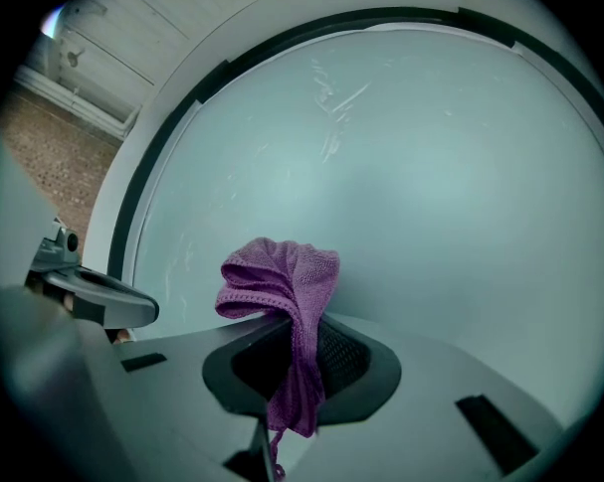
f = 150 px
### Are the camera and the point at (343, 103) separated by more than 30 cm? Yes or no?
No

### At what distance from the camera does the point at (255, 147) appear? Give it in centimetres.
Around 21.4 cm

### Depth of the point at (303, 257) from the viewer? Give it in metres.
Around 0.101 m

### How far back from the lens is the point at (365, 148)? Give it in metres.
Around 0.136 m

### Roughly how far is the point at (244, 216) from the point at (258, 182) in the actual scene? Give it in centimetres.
Around 4.9 cm

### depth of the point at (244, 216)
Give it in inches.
Around 7.2 in

